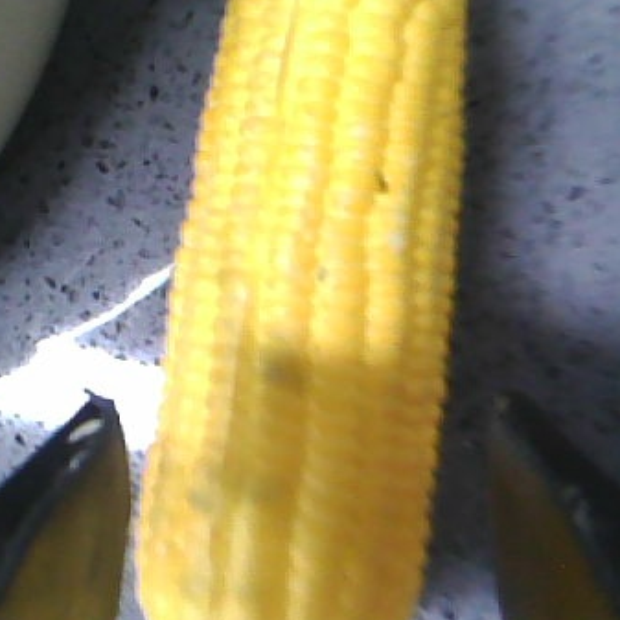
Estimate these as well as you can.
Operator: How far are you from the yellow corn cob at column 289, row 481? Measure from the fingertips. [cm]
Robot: 1.7 cm
